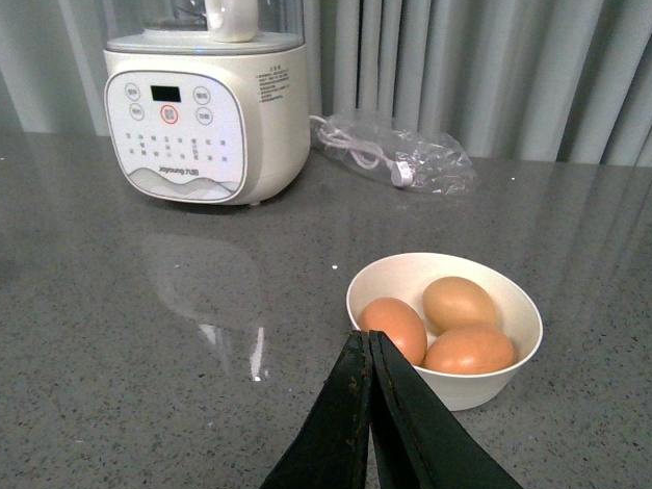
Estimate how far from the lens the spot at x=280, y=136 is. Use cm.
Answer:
The depth is 43.8 cm.
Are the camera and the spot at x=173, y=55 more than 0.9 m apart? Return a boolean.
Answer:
False
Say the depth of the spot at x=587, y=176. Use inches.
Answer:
Depth: 23.0 in.
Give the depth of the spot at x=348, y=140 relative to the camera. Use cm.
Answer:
Maybe 59.9 cm.
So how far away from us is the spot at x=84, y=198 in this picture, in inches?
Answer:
I'd estimate 19.8 in.
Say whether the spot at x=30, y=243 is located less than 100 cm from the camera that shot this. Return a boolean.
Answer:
True
